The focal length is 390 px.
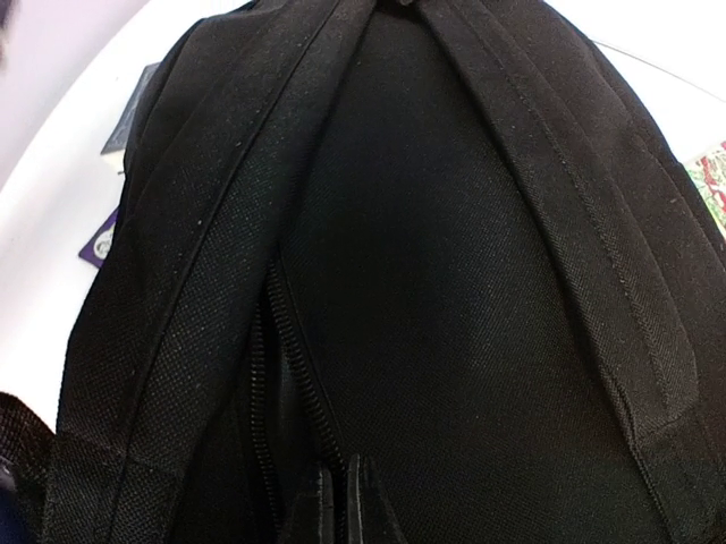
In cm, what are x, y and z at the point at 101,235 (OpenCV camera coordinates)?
(-22.2, -3.3, 29.3)

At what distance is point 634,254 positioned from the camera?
0.440ft

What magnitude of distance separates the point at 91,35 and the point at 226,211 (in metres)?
0.559

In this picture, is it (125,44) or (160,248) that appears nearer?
(160,248)

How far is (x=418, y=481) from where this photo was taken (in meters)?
0.108

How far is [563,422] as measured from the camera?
114 millimetres

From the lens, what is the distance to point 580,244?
137 millimetres

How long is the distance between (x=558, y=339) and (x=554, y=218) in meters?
0.049

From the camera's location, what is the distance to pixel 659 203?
0.153 metres

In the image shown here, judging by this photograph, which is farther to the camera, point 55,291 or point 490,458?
point 55,291

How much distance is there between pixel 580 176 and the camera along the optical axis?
5.88 inches

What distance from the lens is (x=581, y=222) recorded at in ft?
0.461

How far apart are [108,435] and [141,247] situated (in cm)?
5.6

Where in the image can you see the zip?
(300, 359)

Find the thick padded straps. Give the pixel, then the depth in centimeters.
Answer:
[216,227], 11.3 centimeters

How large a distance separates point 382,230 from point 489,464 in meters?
0.090

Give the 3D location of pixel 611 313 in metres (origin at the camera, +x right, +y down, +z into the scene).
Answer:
(0.097, 0.015, 0.125)

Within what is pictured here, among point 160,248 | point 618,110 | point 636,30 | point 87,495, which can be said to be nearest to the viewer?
point 87,495

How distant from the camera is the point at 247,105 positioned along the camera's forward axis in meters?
0.138
